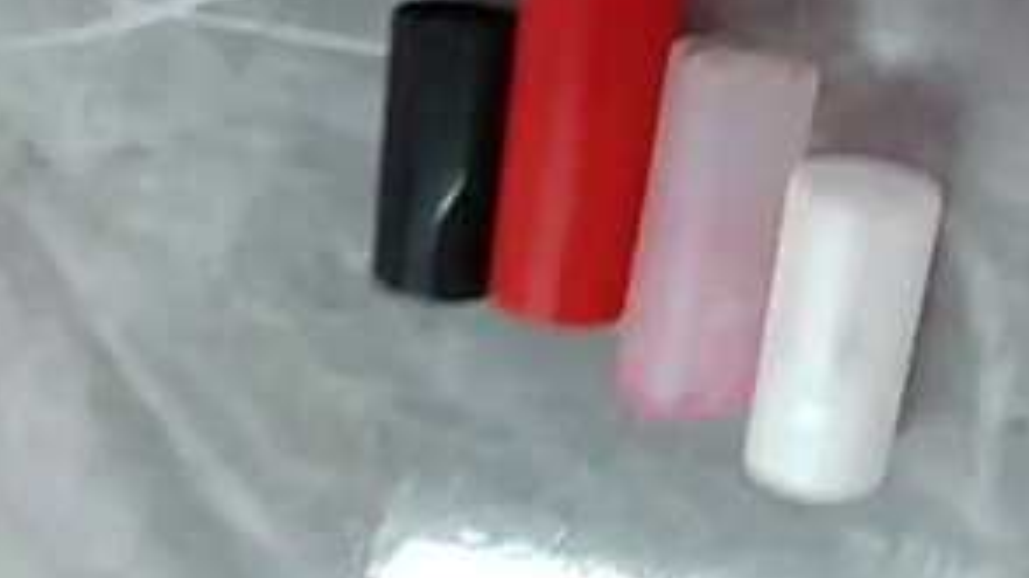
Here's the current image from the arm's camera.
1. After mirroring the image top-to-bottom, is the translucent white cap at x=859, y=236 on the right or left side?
right
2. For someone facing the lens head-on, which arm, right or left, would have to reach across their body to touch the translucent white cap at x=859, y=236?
right
